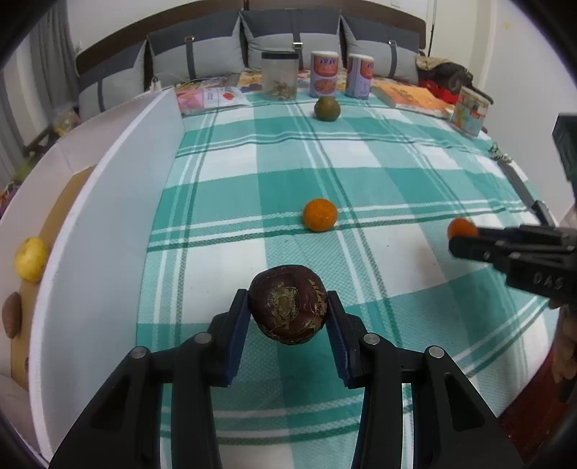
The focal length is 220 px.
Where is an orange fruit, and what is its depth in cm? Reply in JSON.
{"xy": [319, 214], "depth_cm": 19.8}
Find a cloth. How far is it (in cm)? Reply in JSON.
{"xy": [397, 173], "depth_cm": 27.1}
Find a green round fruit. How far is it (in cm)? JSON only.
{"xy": [327, 108], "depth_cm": 34.1}
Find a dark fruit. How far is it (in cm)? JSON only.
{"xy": [287, 297], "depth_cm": 10.5}
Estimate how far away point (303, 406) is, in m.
0.122
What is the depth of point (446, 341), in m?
0.140
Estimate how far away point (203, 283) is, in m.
0.181
